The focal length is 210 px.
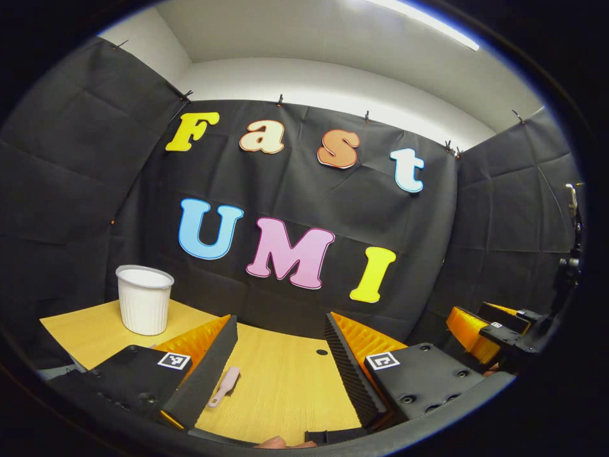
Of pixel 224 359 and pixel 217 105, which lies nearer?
pixel 224 359

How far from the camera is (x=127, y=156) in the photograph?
76.4cm

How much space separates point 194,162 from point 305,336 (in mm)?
1217

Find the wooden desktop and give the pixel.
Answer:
[287,388]

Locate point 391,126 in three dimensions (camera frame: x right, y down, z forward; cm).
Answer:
(52.6, -67.3, 98.8)

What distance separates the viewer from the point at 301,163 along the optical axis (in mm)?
958

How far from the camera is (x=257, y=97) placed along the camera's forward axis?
3.271 feet

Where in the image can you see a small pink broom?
(224, 386)

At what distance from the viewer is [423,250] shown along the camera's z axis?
3.061 feet

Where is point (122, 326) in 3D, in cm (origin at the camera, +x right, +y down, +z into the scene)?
(-68.6, 43.6, 46.2)

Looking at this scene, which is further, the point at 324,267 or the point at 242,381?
the point at 324,267

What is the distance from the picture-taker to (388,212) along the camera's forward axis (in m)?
0.950

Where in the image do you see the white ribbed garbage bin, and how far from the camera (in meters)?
(144, 300), 0.505 meters

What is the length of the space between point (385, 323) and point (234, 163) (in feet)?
4.072

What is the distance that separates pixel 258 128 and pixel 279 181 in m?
0.374

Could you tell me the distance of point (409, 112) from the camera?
1052 millimetres

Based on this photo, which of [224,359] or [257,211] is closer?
[224,359]

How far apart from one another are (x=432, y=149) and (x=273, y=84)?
108.2 centimetres

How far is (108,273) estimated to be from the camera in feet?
2.540

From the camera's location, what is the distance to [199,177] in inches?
37.04
